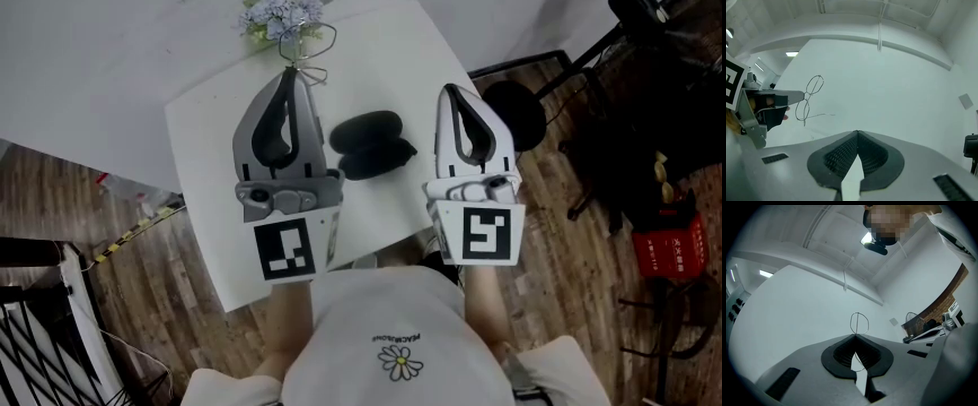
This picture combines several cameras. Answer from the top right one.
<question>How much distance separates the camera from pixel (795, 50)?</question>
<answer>1184 millimetres.</answer>
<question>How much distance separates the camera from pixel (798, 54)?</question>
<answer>803 millimetres.</answer>
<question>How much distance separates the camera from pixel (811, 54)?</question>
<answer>783 millimetres.</answer>
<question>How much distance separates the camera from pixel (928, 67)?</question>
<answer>687 millimetres.</answer>
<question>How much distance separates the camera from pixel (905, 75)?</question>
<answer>655 millimetres.</answer>
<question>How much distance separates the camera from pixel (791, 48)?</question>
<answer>1165 millimetres.</answer>
